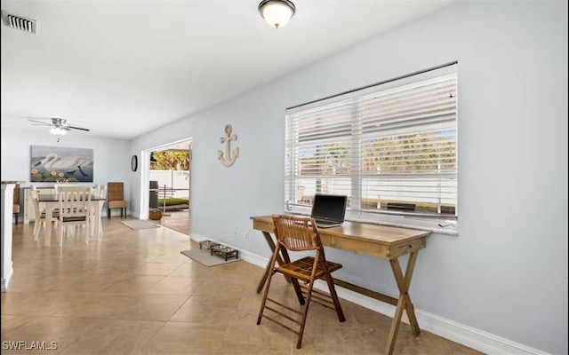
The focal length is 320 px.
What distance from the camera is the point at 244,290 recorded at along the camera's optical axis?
11.0 ft

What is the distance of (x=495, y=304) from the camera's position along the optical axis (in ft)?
7.24

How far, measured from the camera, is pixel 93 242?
551cm

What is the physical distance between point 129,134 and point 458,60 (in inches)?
326

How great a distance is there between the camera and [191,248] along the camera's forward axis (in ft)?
16.9

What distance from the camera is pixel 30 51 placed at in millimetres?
3264

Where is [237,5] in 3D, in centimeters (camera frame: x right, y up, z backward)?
(-37, 135, -249)

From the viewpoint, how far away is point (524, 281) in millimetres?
2082

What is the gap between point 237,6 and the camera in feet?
8.21

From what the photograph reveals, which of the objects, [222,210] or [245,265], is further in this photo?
[222,210]

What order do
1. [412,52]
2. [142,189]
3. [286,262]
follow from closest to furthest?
1. [412,52]
2. [286,262]
3. [142,189]

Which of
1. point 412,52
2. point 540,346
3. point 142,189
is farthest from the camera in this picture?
point 142,189

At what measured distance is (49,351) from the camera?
7.23ft

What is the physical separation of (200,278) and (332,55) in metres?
2.91

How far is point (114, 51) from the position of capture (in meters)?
3.28

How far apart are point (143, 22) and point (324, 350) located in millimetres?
3010

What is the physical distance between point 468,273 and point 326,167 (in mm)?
1645

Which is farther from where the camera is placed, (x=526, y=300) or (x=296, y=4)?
(x=296, y=4)

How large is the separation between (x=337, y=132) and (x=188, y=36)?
172 centimetres

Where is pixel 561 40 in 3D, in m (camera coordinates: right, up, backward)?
(1.71, 0.85, -1.96)

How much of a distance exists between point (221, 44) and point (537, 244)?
120 inches

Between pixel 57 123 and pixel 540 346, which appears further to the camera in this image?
pixel 57 123

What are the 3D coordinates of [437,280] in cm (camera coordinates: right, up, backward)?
(121, -81, -250)
